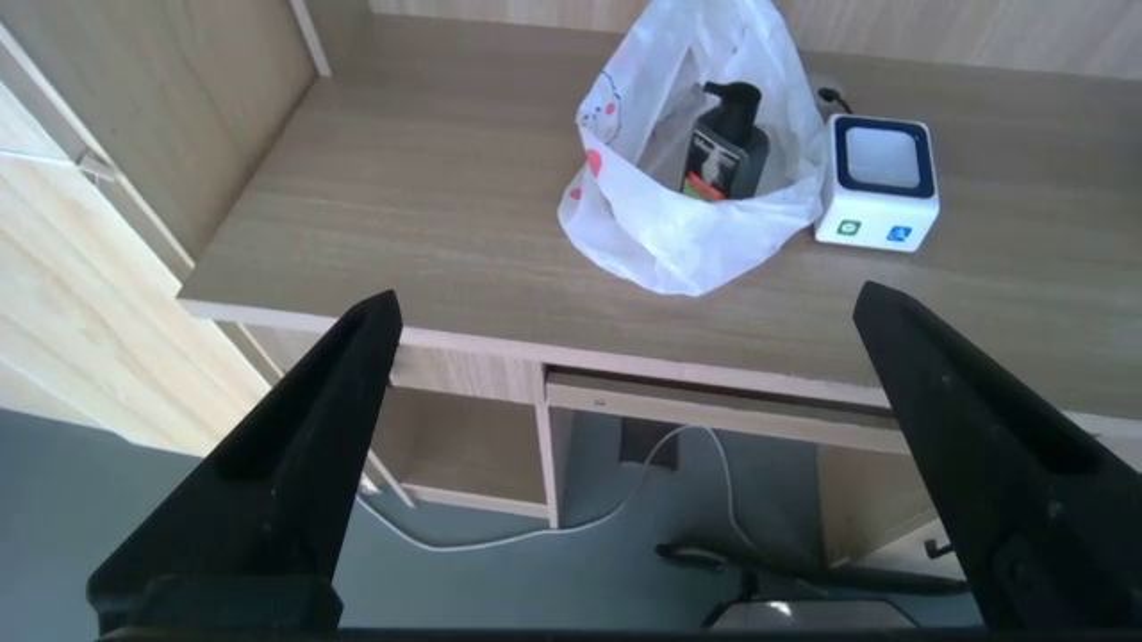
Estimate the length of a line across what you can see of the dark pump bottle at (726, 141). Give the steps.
Physical size ≈ 6.3 cm
Edge pixels: (693, 133), (768, 152)
Size in the image = √((768 - 693)² + (152 - 133)²) = 77 px
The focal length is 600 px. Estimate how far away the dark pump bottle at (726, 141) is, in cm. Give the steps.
Depth = focal length · physical size / size in the image = 600 · 6.3 / 77 = 49.1 cm
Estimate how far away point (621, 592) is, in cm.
104.5
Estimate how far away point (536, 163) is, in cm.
61.3
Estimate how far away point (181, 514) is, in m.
0.07
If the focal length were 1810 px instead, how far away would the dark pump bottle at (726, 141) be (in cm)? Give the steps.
Depth = focal length · physical size / size in the image = 1810 · 6.3 / 77 = 148.1 cm
